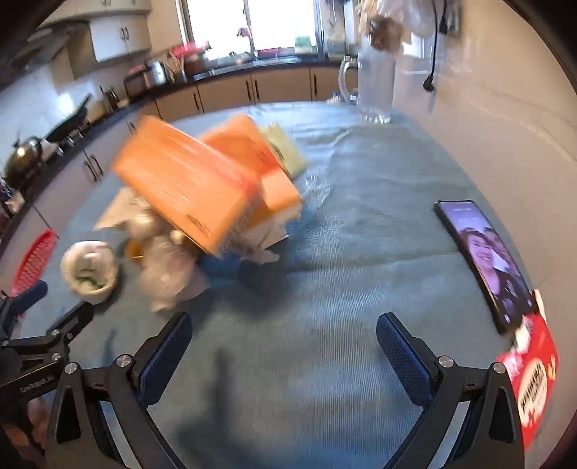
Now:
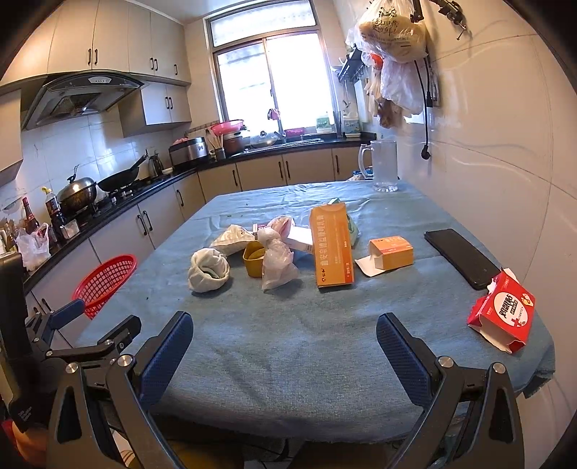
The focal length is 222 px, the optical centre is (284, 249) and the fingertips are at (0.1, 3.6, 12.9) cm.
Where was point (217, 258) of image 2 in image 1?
[94, 257]
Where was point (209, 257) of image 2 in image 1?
[82, 258]
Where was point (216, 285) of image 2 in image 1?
[97, 298]
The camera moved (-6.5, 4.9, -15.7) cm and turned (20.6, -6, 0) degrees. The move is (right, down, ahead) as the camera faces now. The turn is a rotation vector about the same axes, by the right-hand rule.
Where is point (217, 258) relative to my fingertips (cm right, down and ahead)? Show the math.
Match in image 1: (94, 257)
Lens distortion: too large to triangulate
Estimated depth ~ 31.1 cm
Right of the camera ~ -9.7 cm
Down from the camera ~ 1.3 cm
From the fingertips = (right, down, depth) - fingertips = (-9.7, 1.3, 31.1) - (0.1, 3.6, 12.9) = (-9.8, -2.3, 18.2) cm
Is that point where the fingertips would close? no
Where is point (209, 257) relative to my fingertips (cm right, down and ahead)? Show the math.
Match in image 1: (82, 258)
Lens distortion: too large to triangulate
Estimated depth ~ 30.4 cm
Right of the camera ~ -10.7 cm
Down from the camera ~ 1.2 cm
From the fingertips = (right, down, depth) - fingertips = (-10.7, 1.2, 30.4) - (0.1, 3.6, 12.9) = (-10.8, -2.4, 17.5) cm
Is that point where the fingertips would close? no
